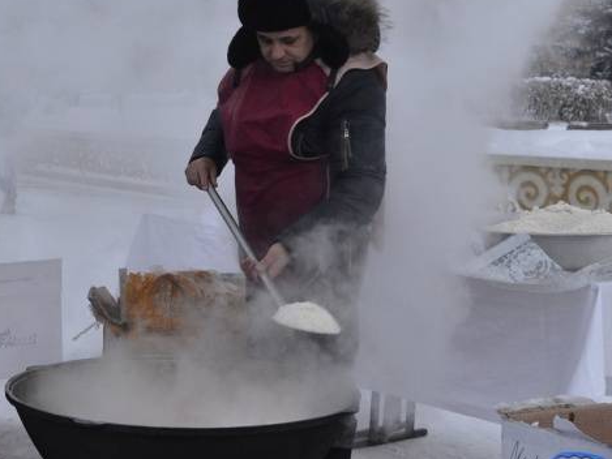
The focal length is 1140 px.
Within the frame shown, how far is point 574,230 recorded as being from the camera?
4893mm

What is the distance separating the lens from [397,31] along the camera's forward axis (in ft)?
16.6

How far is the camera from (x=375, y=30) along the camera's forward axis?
12.0ft

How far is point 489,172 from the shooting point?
5308mm

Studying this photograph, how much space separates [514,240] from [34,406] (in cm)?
244

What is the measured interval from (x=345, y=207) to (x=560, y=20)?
2.73 metres

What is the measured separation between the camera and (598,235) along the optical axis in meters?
4.82

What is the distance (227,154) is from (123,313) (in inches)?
27.2

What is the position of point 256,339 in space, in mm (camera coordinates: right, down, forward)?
(-157, 341, 3568)

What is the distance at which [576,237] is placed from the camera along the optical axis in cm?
482

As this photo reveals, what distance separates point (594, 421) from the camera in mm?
3052

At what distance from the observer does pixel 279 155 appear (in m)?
3.73

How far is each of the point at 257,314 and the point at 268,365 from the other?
18 centimetres

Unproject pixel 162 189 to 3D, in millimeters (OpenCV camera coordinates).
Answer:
(-1475, -409, 11571)

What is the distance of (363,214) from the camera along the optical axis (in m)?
3.61

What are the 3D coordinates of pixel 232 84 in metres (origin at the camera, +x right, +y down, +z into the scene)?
(-0.26, -0.51, 3.94)

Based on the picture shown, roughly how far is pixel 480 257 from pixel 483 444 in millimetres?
1022
